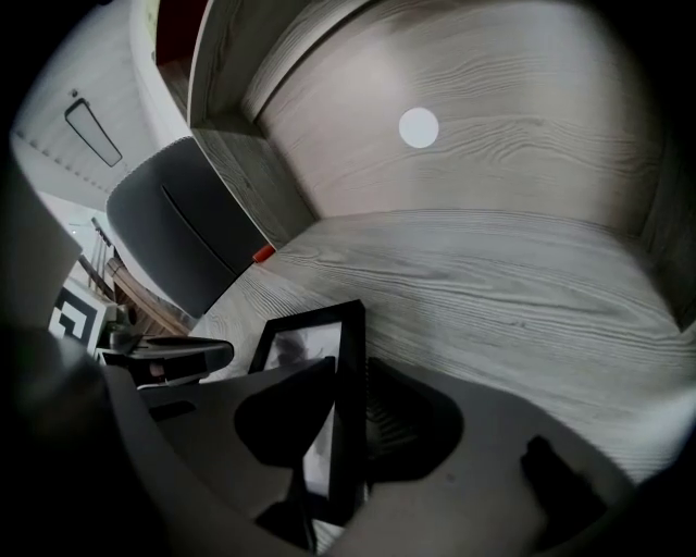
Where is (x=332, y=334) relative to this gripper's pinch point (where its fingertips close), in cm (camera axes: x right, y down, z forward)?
(-0.9, -0.6, 2.7)

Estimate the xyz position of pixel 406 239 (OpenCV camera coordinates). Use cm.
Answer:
(6.7, -4.7, 19.1)

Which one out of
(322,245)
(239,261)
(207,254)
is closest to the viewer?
(322,245)

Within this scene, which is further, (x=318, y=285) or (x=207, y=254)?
(x=207, y=254)

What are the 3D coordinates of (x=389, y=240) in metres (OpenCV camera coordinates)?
(0.049, -0.048, 0.202)

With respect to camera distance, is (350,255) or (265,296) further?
(265,296)

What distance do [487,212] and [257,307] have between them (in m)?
0.344

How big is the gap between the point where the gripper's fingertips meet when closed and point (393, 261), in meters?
0.111

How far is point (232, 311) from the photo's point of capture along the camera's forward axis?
10.21 inches

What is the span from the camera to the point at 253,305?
9.36 inches

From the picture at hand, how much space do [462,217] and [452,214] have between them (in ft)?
0.047

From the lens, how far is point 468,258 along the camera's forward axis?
13.3 centimetres

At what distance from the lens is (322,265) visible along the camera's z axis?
22.8 cm

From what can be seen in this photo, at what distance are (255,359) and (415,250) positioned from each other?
202mm

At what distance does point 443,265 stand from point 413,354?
86 millimetres

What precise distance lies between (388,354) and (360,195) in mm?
264

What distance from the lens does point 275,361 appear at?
13.9 centimetres

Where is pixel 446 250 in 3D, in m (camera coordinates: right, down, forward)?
(0.096, -0.028, 0.151)

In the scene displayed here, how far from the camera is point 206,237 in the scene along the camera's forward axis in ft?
1.166

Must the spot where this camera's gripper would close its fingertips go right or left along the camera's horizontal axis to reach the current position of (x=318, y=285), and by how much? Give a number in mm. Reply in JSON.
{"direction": "left", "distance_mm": 34}

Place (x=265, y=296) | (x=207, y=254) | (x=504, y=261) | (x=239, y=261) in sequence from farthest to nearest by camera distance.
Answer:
(x=239, y=261), (x=207, y=254), (x=265, y=296), (x=504, y=261)

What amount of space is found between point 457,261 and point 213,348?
0.254 m

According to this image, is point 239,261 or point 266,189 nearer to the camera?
point 266,189

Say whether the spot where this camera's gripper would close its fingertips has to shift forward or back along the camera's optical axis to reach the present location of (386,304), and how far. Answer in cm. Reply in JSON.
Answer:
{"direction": "forward", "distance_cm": 3.3}

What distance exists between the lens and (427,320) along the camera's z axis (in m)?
0.113

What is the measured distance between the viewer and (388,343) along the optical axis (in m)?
0.114

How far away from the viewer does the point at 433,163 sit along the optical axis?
0.169 metres
